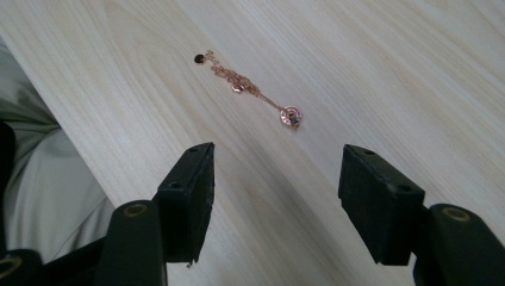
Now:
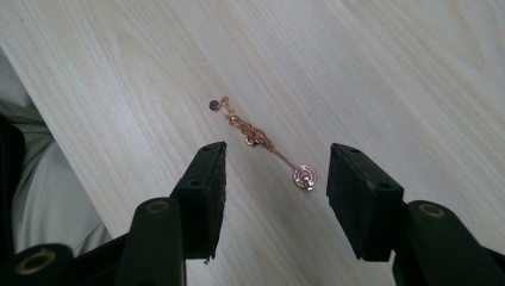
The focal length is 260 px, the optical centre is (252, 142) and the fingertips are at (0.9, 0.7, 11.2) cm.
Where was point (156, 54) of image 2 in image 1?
[142, 18]
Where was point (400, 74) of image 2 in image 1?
[373, 18]
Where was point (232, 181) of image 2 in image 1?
[222, 130]
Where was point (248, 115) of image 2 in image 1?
[232, 64]
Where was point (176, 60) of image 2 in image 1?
[162, 22]
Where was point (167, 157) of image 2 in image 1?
[157, 111]
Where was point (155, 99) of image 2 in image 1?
[143, 58]
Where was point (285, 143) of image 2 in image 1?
[270, 87]
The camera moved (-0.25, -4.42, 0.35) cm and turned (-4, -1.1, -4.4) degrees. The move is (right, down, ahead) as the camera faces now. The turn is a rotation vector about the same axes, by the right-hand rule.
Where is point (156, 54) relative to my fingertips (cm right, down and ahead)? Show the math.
Match in image 1: (142, 18)
Lens distortion: small
With the camera's turn undone = (142, 18) rotated by (4, 1.1, 4.4) degrees = (155, -12)
Parallax in y = -12 − 54 = -66 px
Pixels from centre = -12 − 142 = -154 px
Depth = (focal length × move down − pixels from centre × move ahead) ÷ parallax = (260 × (-4.42) − (-154) × 0.35) ÷ (-66) = (-1149.2 − (-53.9)) ÷ (-66) = -1095.3 ÷ (-66) = 16.6 cm
Right of the camera = (x − centre x) × depth ÷ focal length = (156 − 252) × 16.6 ÷ 260 = -6.1 cm
Down from the camera = (y − centre y) × depth ÷ focal length = (54 − 142) × 16.6 ÷ 260 = -5.6 cm
Offset = (right, down, depth) − fingertips = (-6.1, -5.6, 16.6) − (0.9, 0.7, 11.2) = (-7.0, -6.3, 5.4) cm
Would the fingertips close on that exact spot? no
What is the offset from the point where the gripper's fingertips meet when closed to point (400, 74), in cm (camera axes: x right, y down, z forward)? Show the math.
Match in image 1: (373, 18)
Lens distortion: small
With the camera's turn undone = (373, 18) rotated by (4, 1.1, 4.4) degrees = (394, 4)
Parallax in y = 4 − 74 = -70 px
Pixels from centre = 4 − 142 = -138 px
Depth = (focal length × move down − pixels from centre × move ahead) ÷ parallax = (260 × (-4.42) − (-138) × 0.35) ÷ (-70) = (-1149.2 − (-48.3)) ÷ (-70) = -1100.9 ÷ (-70) = 15.7 cm
Right of the camera ≈ 9.1 cm
Down from the camera ≈ -4.2 cm
Offset = (right, down, depth) − fingertips = (9.1, -4.2, 15.7) − (0.9, 0.7, 11.2) = (8.2, -4.9, 4.5) cm
Would the fingertips close on that exact spot? no
